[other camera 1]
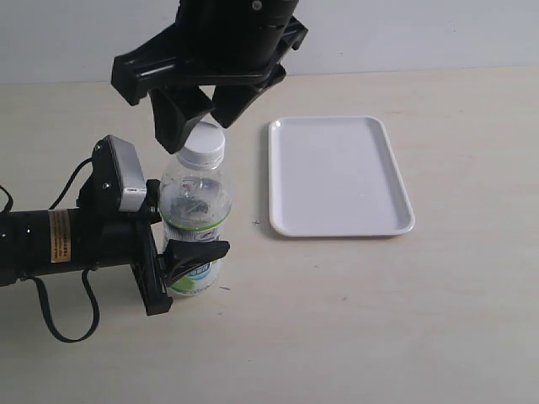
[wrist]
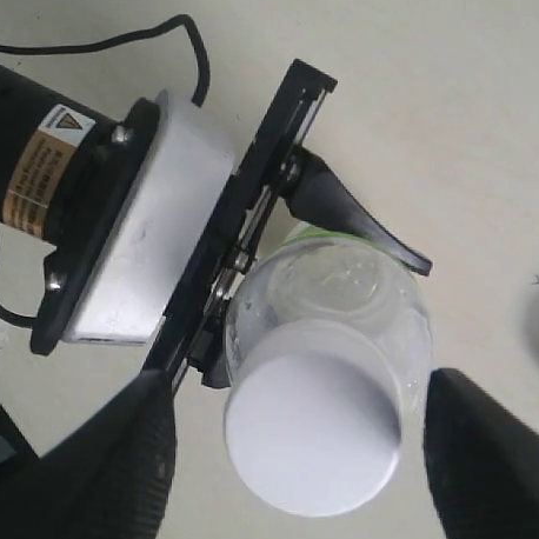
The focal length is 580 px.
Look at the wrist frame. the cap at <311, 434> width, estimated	0.04 m.
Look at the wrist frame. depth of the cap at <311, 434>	0.13 m.
